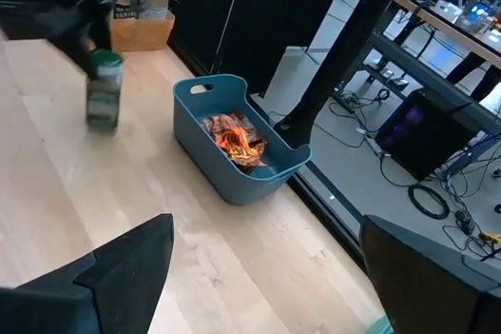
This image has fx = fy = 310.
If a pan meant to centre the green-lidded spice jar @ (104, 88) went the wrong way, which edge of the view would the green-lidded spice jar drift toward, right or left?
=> left
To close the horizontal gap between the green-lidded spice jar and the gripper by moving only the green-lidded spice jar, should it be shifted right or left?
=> right
